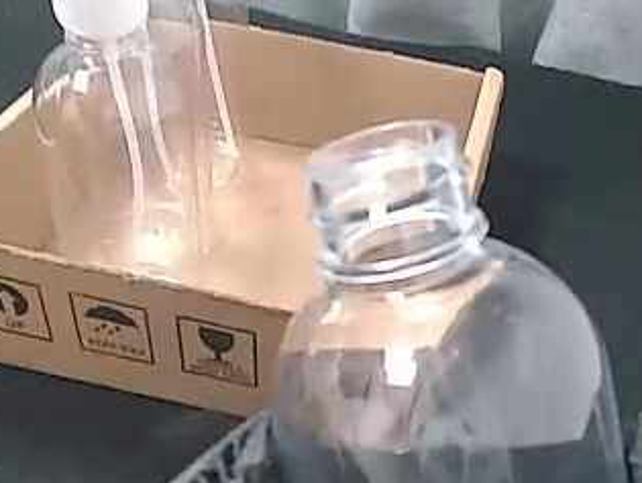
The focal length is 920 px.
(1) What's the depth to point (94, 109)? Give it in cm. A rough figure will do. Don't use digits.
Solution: twenty-five centimetres
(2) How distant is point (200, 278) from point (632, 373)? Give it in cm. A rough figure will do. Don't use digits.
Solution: fifteen centimetres
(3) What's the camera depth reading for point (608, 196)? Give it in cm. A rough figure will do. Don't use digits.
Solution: thirty-six centimetres
